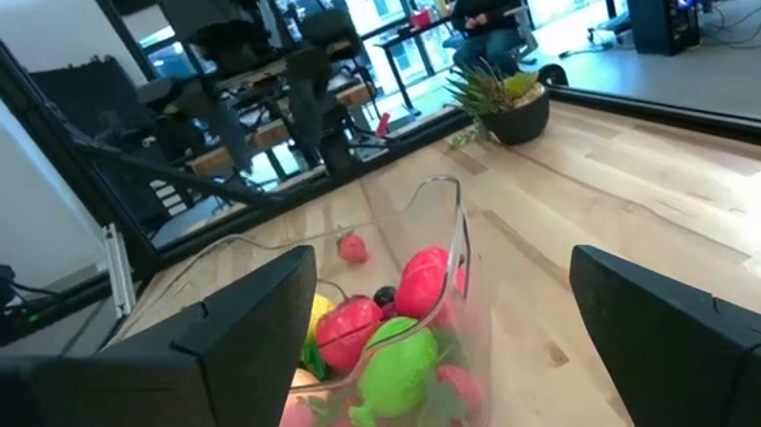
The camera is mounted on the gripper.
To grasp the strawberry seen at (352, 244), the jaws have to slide left.
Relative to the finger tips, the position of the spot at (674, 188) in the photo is higher.
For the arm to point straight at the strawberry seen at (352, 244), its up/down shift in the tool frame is 0.173 m down.
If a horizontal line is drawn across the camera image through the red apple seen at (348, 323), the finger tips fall above it.
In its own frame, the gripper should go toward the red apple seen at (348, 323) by 0.058 m left and 0.138 m down.
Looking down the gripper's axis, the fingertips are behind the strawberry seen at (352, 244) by 0.343 m.
